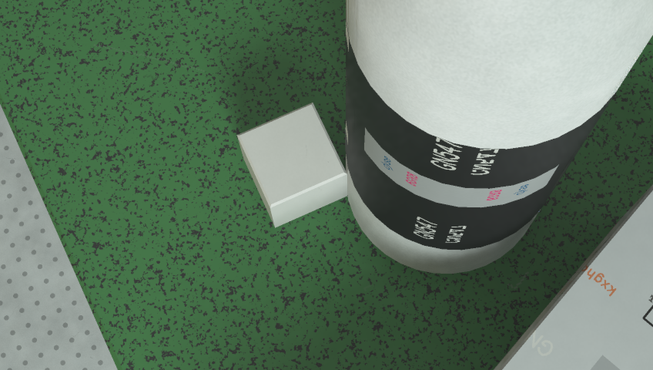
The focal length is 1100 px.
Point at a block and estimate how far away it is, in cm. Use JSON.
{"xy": [293, 164], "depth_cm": 40.1}
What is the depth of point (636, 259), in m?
0.349
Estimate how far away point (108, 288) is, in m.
0.420
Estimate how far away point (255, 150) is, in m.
0.403
